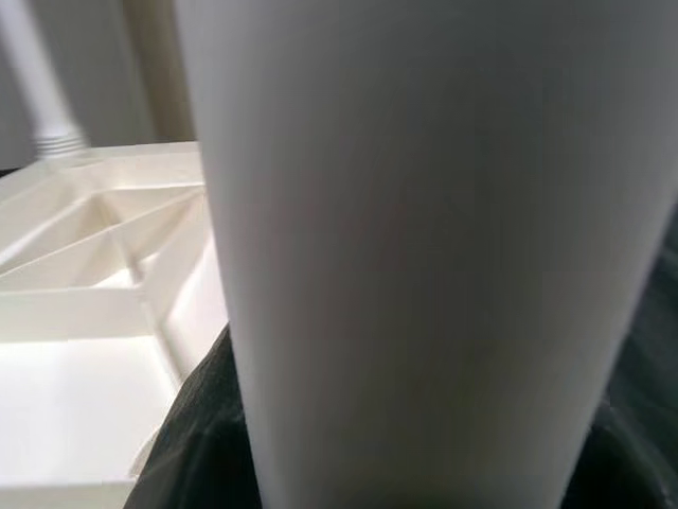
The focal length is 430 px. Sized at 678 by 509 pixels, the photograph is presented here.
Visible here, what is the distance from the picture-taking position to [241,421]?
0.06 meters

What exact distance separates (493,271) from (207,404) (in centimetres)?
4.4

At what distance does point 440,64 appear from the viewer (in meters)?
0.04

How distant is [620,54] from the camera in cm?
4.2

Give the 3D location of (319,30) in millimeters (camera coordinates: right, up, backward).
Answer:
(-2, 21, -41)

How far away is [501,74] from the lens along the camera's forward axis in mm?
40

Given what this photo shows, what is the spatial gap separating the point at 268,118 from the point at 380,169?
0.045 ft

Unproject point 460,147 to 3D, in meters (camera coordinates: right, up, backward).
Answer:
(0.012, 0.010, -0.043)

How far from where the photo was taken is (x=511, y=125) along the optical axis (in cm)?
4.2

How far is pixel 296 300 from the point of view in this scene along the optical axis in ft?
0.18

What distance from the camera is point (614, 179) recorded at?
0.154ft

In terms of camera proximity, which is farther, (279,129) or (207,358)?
(207,358)

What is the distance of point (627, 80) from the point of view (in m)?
0.04

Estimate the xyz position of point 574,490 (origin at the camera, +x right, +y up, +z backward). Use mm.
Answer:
(34, -35, -63)

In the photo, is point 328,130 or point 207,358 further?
point 207,358

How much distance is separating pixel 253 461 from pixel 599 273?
0.06 m

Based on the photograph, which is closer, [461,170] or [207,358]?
[461,170]

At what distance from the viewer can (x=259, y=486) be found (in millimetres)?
66

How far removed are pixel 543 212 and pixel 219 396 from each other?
1.95 inches

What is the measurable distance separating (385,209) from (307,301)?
1.6cm

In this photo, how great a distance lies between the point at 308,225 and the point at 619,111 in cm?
3.5
